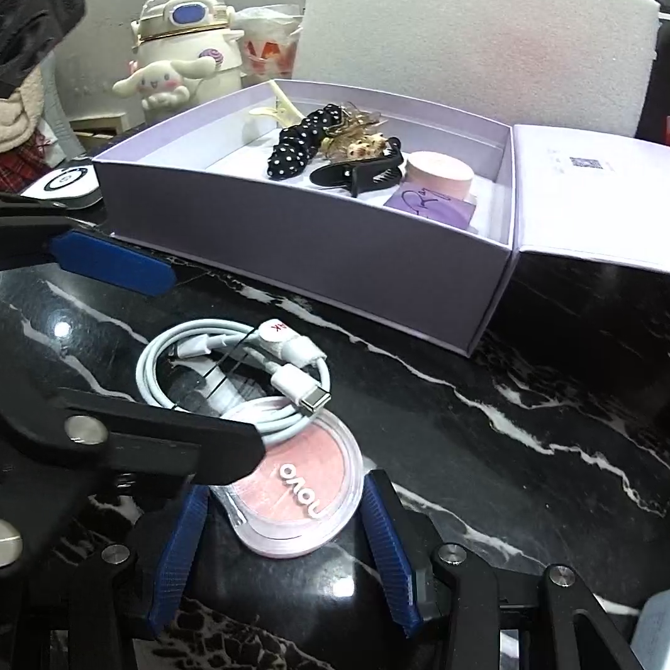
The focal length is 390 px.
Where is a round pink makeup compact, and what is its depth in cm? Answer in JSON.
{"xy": [304, 492], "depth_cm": 11.5}
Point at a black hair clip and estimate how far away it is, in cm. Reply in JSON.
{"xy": [380, 172], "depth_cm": 23.3}
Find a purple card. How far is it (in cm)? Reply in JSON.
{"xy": [416, 200], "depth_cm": 20.5}
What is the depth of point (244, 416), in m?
0.131
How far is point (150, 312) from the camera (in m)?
0.181
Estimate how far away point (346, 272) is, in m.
0.160
